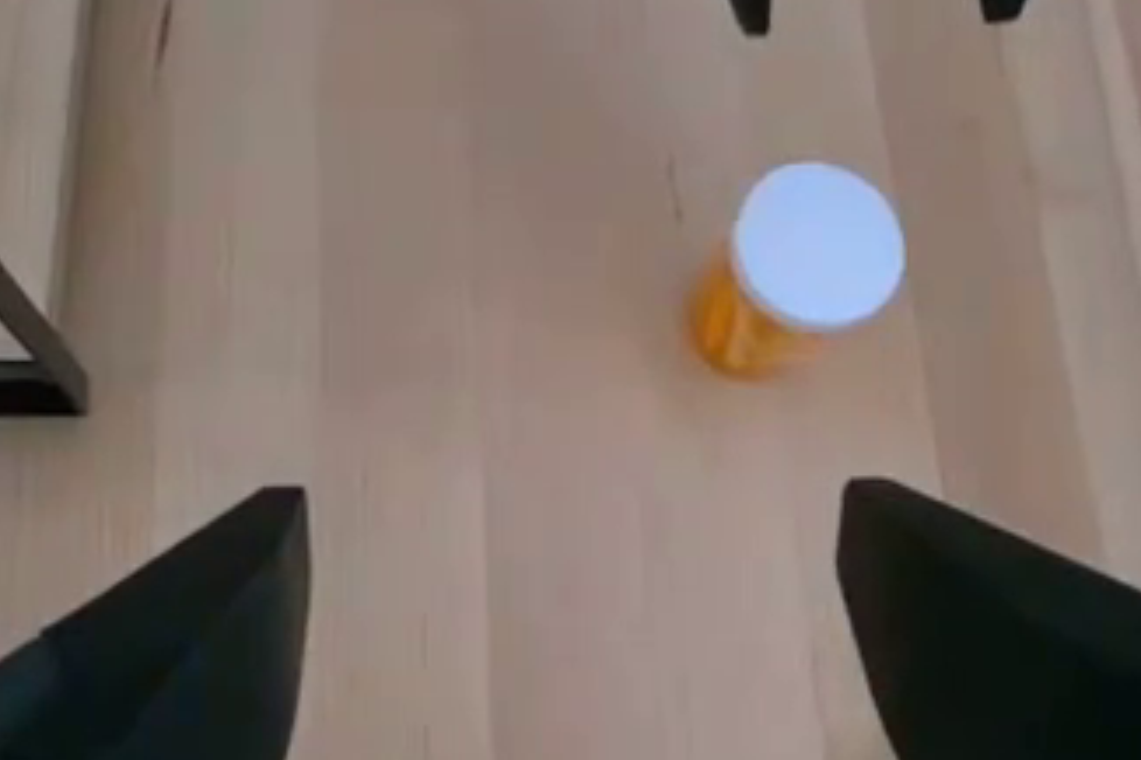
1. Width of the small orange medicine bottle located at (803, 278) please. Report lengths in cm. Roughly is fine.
4 cm
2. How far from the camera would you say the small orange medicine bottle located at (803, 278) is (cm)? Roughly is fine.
29 cm
